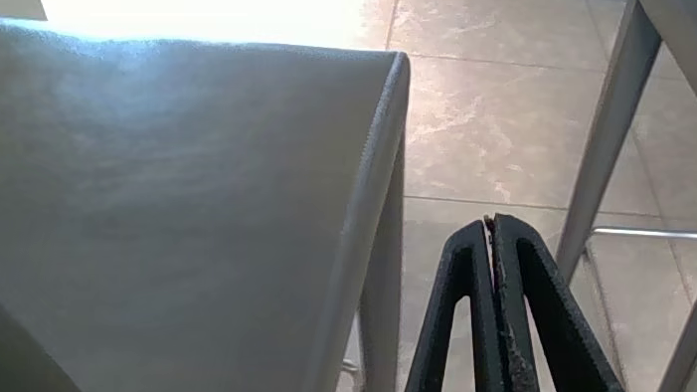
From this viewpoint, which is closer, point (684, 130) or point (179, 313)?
point (179, 313)

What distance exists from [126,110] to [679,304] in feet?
3.245

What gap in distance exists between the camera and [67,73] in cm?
42.5

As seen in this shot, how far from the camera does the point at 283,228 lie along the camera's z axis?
0.322 meters

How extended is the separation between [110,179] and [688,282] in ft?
3.465

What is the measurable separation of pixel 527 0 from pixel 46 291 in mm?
1999

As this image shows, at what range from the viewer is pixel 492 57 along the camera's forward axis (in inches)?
68.72

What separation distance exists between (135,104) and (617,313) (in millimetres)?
896

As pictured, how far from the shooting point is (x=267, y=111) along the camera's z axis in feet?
1.281

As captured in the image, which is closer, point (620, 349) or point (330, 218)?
point (330, 218)

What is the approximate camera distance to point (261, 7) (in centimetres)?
196.7

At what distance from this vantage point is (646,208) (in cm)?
124.8

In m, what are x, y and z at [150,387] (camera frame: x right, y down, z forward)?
(-0.077, 0.076, 0.260)

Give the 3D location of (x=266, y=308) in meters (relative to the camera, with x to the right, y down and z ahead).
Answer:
(-0.035, 0.050, 0.286)

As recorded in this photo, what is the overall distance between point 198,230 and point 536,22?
1.815 metres

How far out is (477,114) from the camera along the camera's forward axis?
1.523 m

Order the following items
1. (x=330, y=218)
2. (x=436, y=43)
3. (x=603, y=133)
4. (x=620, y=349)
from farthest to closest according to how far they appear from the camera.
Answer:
(x=436, y=43) → (x=620, y=349) → (x=603, y=133) → (x=330, y=218)

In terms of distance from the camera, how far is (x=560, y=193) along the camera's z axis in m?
1.294

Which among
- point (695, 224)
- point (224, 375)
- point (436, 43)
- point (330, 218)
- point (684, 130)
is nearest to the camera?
point (224, 375)

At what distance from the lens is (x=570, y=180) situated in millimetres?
1328

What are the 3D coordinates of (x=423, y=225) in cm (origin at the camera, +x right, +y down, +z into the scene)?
(14.6, 5.6, 122.3)

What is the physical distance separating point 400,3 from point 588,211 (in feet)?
4.219

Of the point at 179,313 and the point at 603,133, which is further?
the point at 603,133
